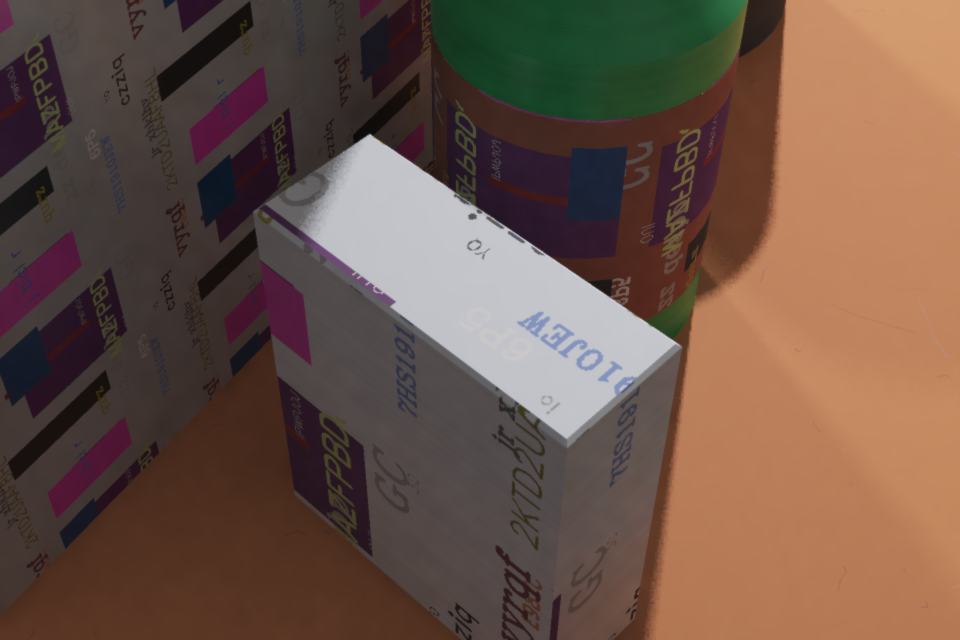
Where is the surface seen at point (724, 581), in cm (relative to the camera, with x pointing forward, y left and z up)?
(30.0, -5.0, -5.3)

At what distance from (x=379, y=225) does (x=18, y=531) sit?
10.0 cm

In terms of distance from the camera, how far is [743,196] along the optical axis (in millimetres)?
374

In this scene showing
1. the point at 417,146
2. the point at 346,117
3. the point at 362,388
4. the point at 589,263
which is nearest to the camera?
the point at 362,388

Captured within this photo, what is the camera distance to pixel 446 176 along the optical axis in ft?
1.023

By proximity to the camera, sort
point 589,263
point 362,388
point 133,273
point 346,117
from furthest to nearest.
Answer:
point 346,117 → point 589,263 → point 133,273 → point 362,388

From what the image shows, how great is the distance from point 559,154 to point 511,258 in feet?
0.163

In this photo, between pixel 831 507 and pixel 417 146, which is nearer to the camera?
pixel 831 507

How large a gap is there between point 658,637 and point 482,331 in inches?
3.66

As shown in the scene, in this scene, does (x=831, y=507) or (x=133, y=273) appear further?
(x=831, y=507)

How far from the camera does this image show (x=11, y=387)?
0.866 feet

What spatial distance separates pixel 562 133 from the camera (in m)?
0.280

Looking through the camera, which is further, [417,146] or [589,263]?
[417,146]

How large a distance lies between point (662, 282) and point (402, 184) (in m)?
0.087

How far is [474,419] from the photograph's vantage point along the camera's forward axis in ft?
0.764

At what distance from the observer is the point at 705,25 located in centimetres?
27.2

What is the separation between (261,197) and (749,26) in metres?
0.161

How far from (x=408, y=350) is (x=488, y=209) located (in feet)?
0.244

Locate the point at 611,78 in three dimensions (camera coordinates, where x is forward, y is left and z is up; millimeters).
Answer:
(269, -24, 44)

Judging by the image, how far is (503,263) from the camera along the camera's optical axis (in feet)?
0.788

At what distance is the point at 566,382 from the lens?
0.224m

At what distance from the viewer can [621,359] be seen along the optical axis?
0.227m

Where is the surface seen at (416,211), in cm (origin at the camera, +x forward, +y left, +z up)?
(24.8, 1.1, 1.8)
